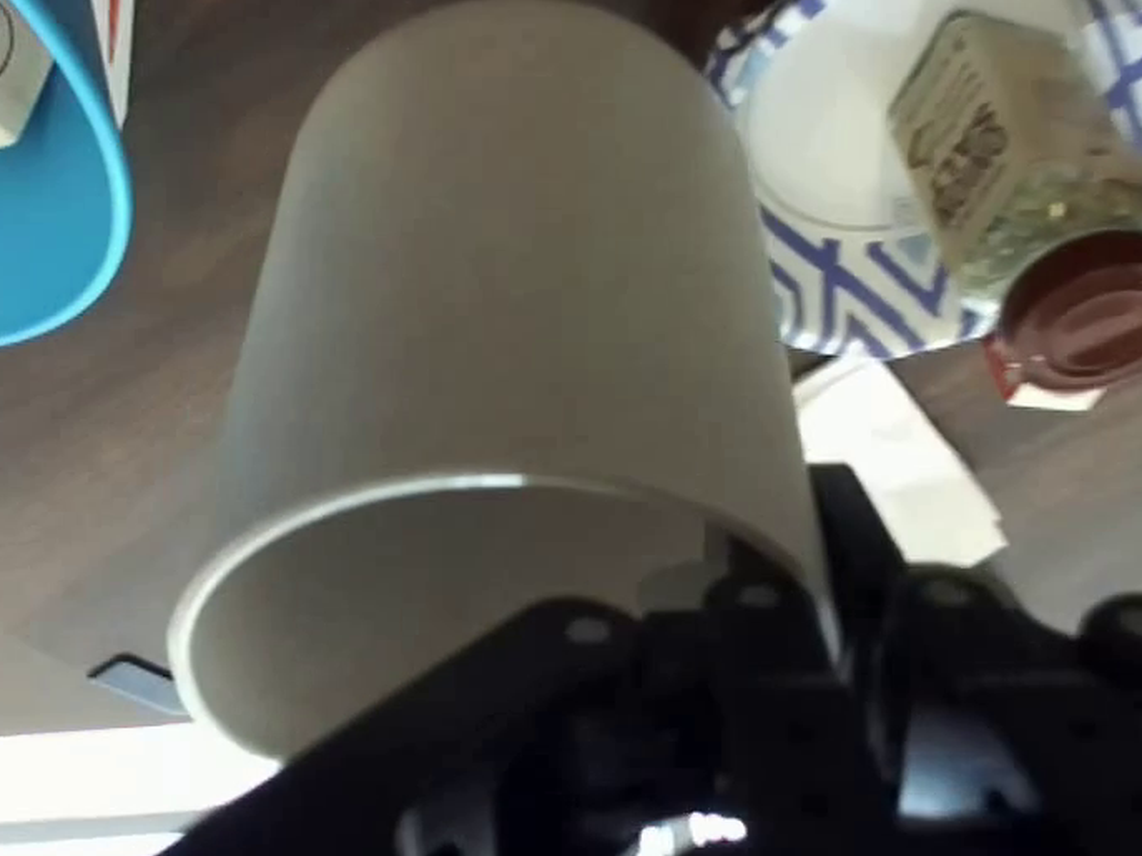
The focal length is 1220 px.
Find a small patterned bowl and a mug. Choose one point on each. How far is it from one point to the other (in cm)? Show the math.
Small patterned bowl: at (826, 268), depth ≈ 39.0 cm
Mug: at (512, 268), depth ≈ 14.9 cm
Gap in the image plane ≈ 9.2 cm
Depth gap = 39.0 − 14.9 = 24.1 cm
Total distance = √(gap in the image plane² + depth gap²) = √(9.2² + 24.1²) = 25.8 cm
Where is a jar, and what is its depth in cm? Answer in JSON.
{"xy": [1019, 167], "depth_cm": 30.0}
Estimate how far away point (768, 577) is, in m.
0.132
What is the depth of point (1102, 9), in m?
0.332
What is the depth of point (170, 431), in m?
0.457
